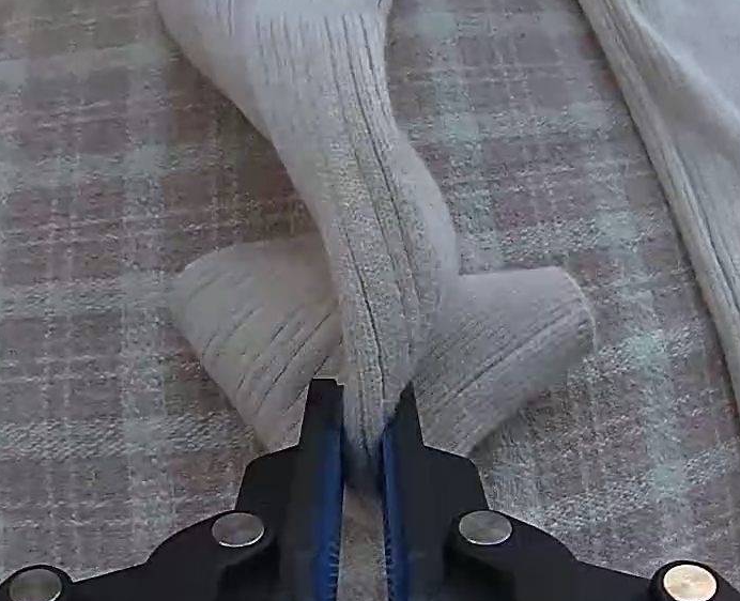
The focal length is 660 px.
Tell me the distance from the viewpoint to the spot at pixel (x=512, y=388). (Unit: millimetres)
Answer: 154
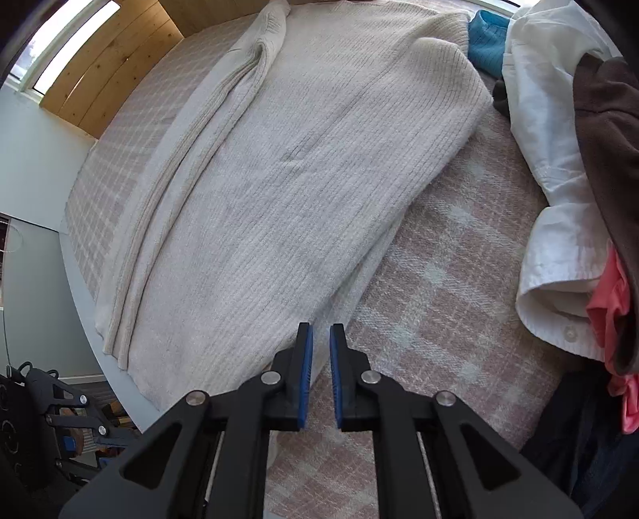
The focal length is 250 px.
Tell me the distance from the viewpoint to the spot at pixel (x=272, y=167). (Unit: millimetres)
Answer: 152
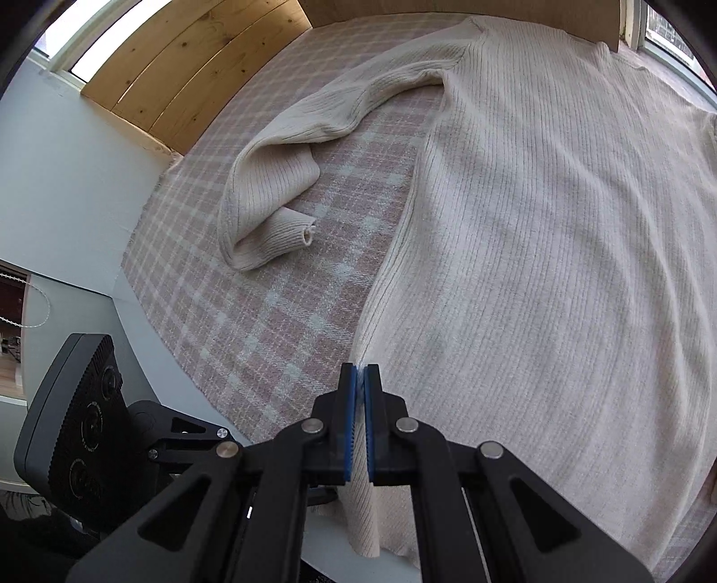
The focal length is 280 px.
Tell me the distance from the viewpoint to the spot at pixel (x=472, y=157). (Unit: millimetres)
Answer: 147
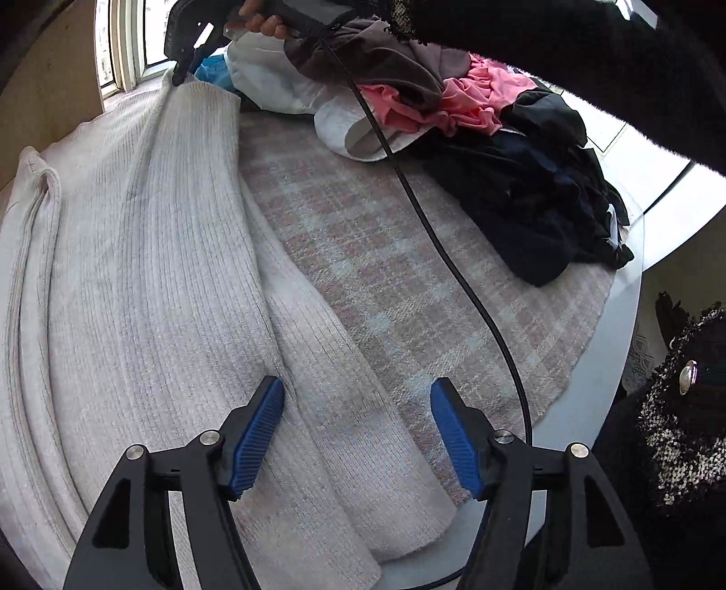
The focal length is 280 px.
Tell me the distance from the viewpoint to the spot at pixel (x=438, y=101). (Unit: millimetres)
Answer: 175
